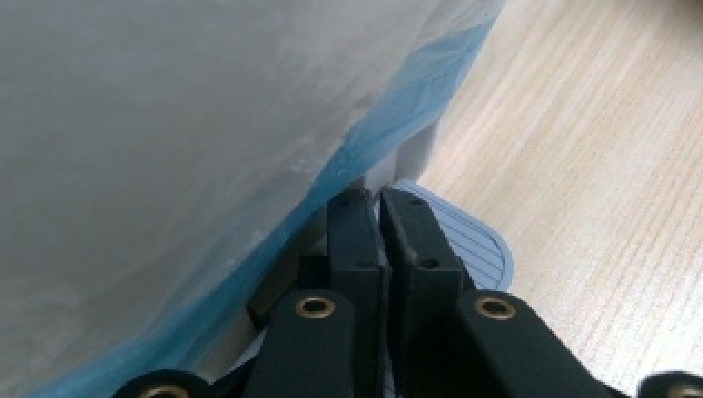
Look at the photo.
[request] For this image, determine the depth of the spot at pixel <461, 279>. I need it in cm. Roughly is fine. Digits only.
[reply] 7
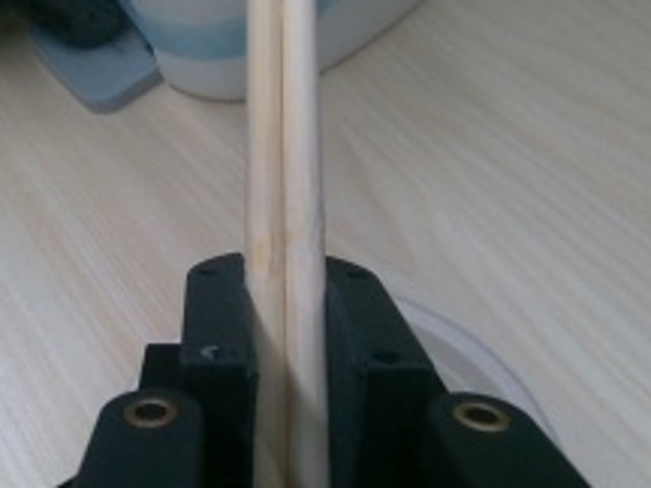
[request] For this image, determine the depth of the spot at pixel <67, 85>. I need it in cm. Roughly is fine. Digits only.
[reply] 29
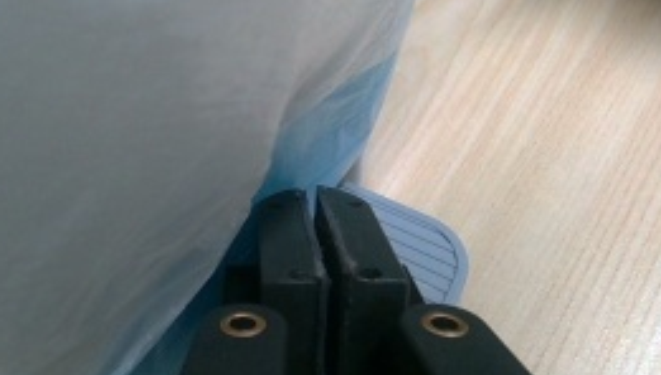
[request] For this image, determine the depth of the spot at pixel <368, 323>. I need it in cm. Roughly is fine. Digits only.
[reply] 8
